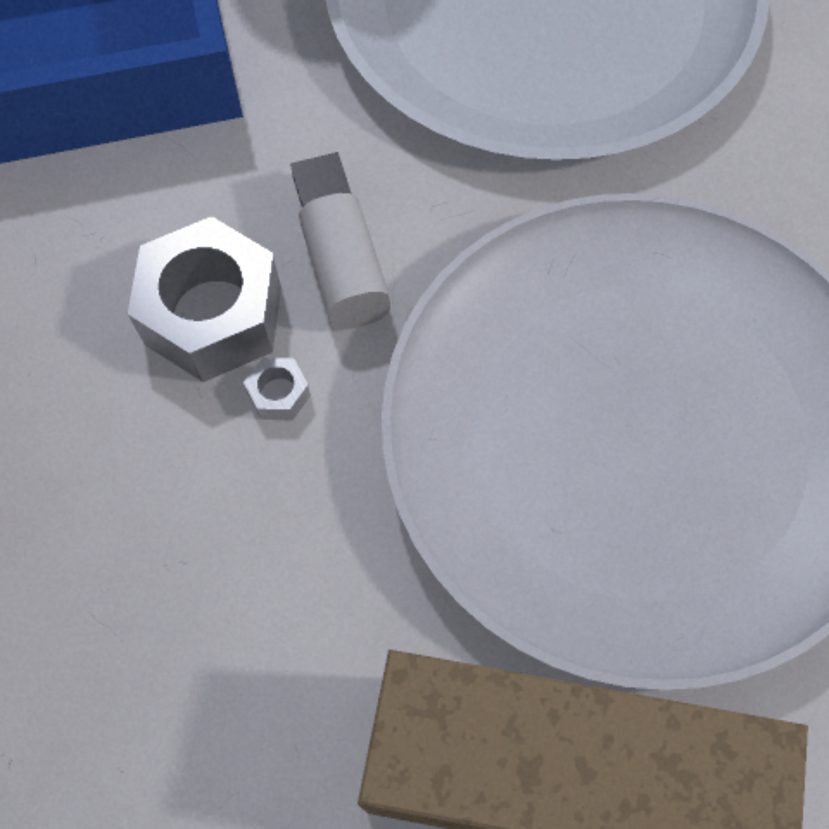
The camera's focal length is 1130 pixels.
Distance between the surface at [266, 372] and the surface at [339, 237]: 45 mm
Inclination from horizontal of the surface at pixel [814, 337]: 23°
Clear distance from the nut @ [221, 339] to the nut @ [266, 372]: 4 mm
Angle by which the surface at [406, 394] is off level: 35°
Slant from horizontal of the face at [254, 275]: 0°
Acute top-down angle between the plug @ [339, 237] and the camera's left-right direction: 74°
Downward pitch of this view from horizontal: 68°
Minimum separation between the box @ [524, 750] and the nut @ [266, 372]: 81 mm
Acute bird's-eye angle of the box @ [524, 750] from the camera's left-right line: 11°
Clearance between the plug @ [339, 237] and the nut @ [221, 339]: 11 mm
